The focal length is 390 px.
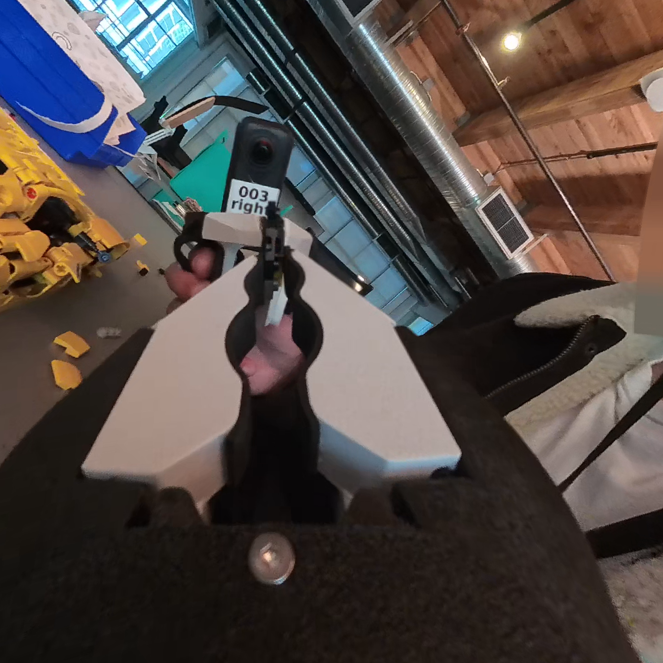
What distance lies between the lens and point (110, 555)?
1.96 inches

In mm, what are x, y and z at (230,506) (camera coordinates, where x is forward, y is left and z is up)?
(228, 61, -98)

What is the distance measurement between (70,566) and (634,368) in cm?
36.3

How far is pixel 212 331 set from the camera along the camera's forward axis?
91mm

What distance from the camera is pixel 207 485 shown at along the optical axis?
71 mm

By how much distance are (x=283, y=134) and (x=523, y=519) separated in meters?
0.281

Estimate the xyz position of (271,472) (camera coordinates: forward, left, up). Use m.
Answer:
(0.302, 0.049, -0.104)

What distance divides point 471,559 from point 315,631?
0.072 ft

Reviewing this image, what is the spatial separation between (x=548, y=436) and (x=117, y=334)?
1.075 feet

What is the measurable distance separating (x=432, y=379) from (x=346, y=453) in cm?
2.6

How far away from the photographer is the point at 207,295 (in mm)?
102

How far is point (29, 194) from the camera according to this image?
0.543 ft

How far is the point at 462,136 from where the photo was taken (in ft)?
13.203

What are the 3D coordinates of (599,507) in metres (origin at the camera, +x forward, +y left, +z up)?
(0.271, -0.157, -0.103)

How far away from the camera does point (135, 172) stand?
3.022ft

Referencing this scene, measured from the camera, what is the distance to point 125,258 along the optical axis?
40.3 cm

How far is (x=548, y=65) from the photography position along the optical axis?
313.6 cm
